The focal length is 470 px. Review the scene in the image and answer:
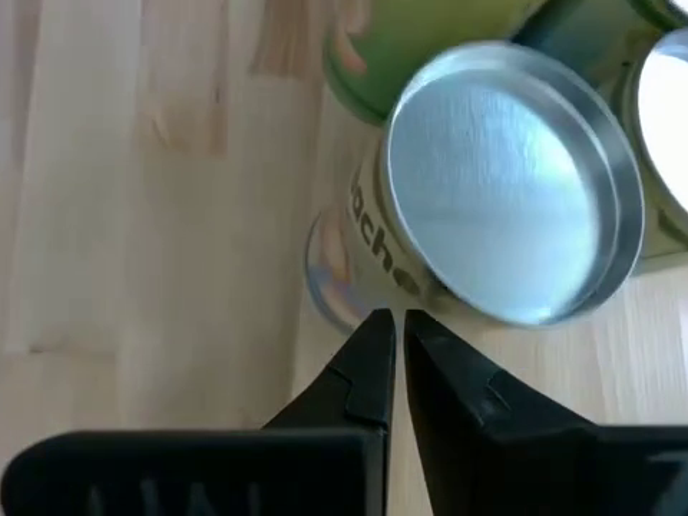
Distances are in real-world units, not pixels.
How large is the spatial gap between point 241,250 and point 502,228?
0.137 metres

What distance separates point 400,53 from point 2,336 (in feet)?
0.618

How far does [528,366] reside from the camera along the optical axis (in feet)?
0.795

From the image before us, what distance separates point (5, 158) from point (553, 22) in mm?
226

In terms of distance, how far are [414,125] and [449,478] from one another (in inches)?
3.17

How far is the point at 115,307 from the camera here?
20.2 cm

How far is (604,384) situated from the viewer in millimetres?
254

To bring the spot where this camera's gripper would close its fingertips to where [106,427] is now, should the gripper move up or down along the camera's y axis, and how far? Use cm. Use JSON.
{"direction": "down", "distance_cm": 5.0}

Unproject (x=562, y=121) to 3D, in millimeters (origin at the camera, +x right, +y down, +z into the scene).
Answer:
(60, -38, 125)

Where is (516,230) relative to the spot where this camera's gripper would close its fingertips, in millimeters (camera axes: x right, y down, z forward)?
(29, -25, 8)

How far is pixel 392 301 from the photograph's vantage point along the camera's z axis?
0.126m

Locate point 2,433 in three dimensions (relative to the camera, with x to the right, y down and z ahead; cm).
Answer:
(-13.0, 6.7, 18.2)

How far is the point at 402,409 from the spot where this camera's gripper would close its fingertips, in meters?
0.080

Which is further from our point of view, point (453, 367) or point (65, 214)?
point (65, 214)

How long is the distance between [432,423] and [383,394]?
0.018 meters

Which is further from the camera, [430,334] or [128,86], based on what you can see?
[128,86]

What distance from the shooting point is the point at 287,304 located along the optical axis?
0.221 m

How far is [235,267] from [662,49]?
0.179m

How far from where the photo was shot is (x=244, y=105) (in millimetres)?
239

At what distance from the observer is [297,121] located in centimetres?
24.4

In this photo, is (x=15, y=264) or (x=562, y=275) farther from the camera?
(x=15, y=264)

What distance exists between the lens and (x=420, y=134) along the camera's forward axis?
116 mm

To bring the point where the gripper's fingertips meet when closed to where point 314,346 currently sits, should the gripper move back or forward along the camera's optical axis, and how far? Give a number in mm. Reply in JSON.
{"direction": "forward", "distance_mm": 109}

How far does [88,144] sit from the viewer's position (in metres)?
0.215

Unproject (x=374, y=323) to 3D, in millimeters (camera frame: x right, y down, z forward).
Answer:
(6, 13, 96)

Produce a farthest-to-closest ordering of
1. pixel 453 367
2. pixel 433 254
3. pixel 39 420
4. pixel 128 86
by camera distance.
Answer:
pixel 128 86, pixel 39 420, pixel 433 254, pixel 453 367

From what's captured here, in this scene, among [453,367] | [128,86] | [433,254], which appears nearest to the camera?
[453,367]
